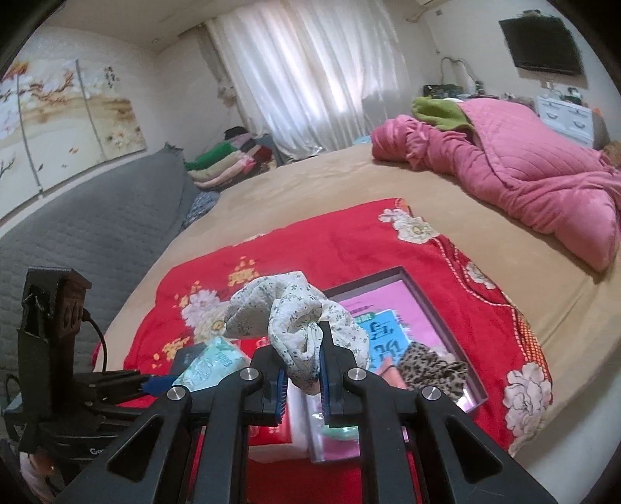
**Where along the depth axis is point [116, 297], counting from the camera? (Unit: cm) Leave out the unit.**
76.5

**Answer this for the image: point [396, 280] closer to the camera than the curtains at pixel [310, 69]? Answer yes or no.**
yes

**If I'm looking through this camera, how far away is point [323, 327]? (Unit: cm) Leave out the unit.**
10.3

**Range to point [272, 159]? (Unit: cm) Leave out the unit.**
245.5

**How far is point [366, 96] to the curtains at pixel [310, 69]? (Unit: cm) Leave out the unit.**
74.9

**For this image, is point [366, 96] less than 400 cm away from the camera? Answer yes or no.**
yes

